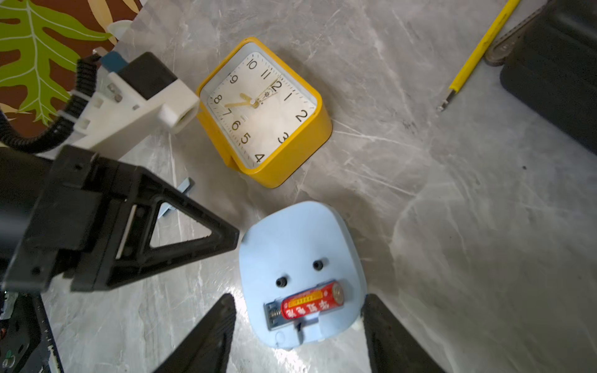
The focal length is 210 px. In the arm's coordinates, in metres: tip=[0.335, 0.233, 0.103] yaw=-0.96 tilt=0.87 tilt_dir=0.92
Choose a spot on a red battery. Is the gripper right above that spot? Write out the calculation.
Red battery: pixel (312, 303)
Going straight down, the gripper lands at: (321, 295)
Error right in the picture ≈ -0.006 m
Error up in the picture ≈ -0.004 m
Picture right, in the arm's axes = (cos(yaw), sin(yaw)) = (cos(-0.96), sin(-0.96)) = (0.574, -0.819)
Picture up, in the arm's axes = (-sin(yaw), cos(yaw)) = (0.819, 0.574)
Move = error right · picture right + error up · picture up = -0.006 · (0.574, -0.819) + (-0.004) · (0.819, 0.574) = (-0.007, 0.003) m
Target = tip + move = (0.335, 0.233) + (-0.007, 0.003) = (0.328, 0.236) m
Length of the move = √((-0.007)² + 0.003²) = 0.008 m
Lined up (within 0.02 m)? 0.008 < 0.02, so yes
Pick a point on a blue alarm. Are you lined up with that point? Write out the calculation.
Blue alarm: pixel (291, 239)
Going straight down, the gripper lands at: (321, 295)
Error right in the picture ≈ -0.025 m
Error up in the picture ≈ 0.034 m
Picture right, in the arm's axes = (cos(yaw), sin(yaw)) = (cos(-0.96), sin(-0.96)) = (0.574, -0.819)
Picture up, in the arm's axes = (-sin(yaw), cos(yaw)) = (0.819, 0.574)
Move = error right · picture right + error up · picture up = -0.025 · (0.574, -0.819) + 0.034 · (0.819, 0.574) = (0.013, 0.040) m
Target = tip + move = (0.335, 0.233) + (0.013, 0.040) = (0.348, 0.273) m
Length of the move = √(0.013² + 0.040²) = 0.042 m
Lined up (within 0.02 m)? 0.042 ≥ 0.02, so no
